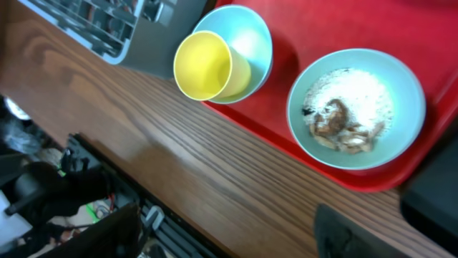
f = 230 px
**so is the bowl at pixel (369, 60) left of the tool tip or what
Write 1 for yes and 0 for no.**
0

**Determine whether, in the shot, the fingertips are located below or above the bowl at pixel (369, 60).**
below

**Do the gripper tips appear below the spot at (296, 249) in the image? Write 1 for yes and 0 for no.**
0

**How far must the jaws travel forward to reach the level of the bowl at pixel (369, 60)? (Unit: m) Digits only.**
0.169

